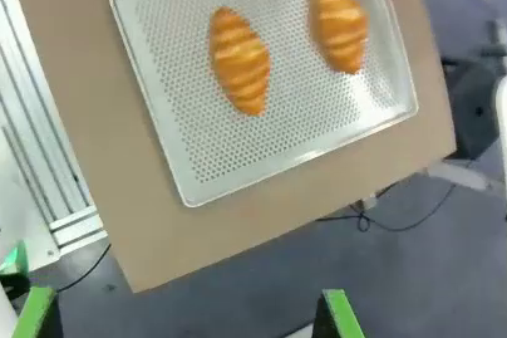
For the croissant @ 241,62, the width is 7.3 cm.
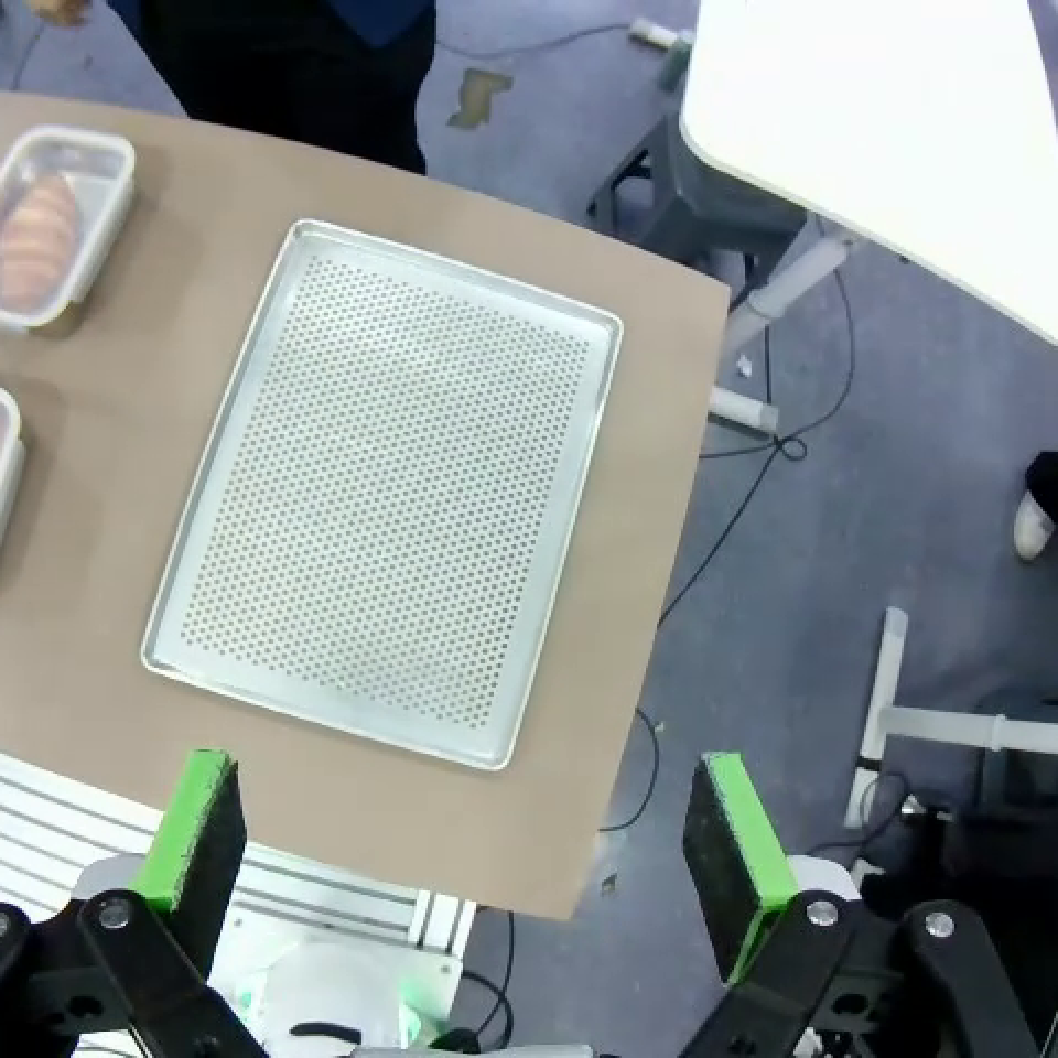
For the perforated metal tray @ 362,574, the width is 30.7 cm.
